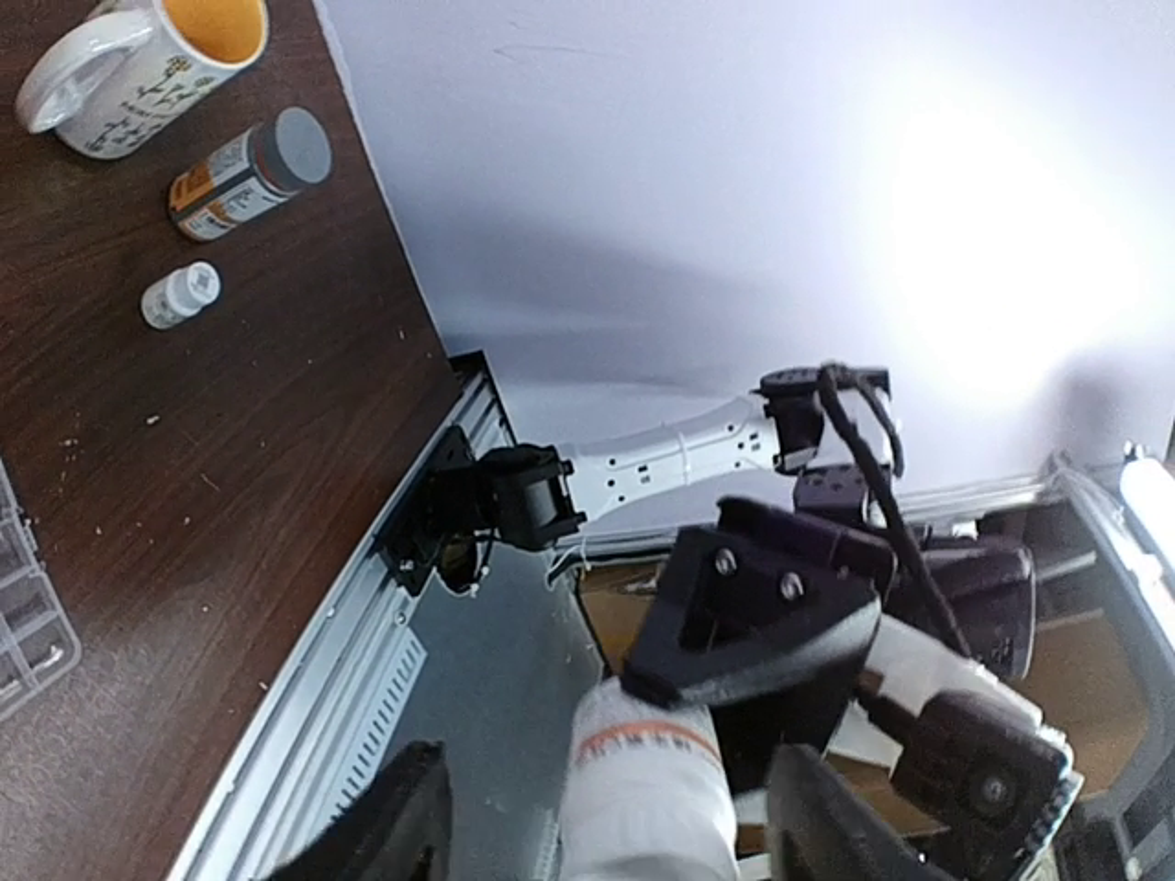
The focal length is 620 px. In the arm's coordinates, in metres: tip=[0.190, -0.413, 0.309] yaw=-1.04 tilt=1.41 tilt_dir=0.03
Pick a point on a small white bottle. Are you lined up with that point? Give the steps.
Small white bottle: pixel (190, 289)
Going straight down, the gripper lands at: (611, 779)
Gap right in the image ≈ -0.014 m
Gap up in the image ≈ 0.230 m
Image right, in the arm's axes = (cos(yaw), sin(yaw)) = (cos(-1.04), sin(-1.04)) = (0.506, -0.862)
Image up, in the arm's axes = (-sin(yaw), cos(yaw)) = (0.862, 0.506)
Move = gap right × image right + gap up × image up = -0.014 × (0.506, -0.862) + 0.230 × (0.862, 0.506) = (0.191, 0.128) m
Target = tip + move = (0.190, -0.413) + (0.191, 0.128) = (0.381, -0.285) m
Length of the move = √(0.191² + 0.128²) = 0.230 m
Lined up (within 0.02 m)? 0.230 ≥ 0.02, so no
